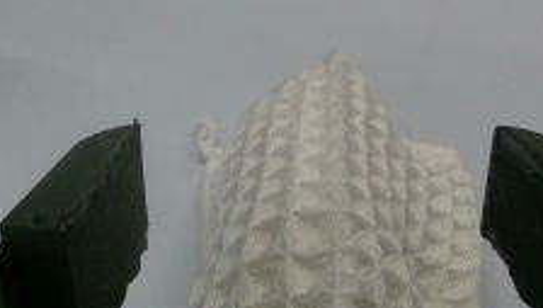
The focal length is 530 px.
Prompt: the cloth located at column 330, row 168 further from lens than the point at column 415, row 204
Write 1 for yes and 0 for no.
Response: 0

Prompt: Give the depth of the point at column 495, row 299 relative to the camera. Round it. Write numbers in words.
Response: Eighteen centimetres.

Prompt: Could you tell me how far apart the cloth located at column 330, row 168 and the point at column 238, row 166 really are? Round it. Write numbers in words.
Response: Four centimetres.

